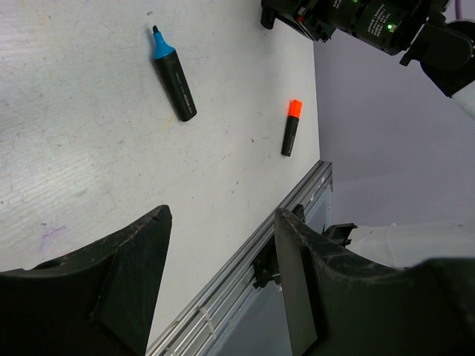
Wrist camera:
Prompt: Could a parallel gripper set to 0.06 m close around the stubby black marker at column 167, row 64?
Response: yes

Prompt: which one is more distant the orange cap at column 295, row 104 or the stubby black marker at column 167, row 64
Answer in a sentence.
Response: From the camera's viewpoint, the farther of the orange cap at column 295, row 104 and the stubby black marker at column 167, row 64 is the orange cap.

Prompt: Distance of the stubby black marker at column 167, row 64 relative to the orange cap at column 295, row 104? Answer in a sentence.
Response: As the crow flies, the orange cap at column 295, row 104 to the stubby black marker at column 167, row 64 is 0.313 m.

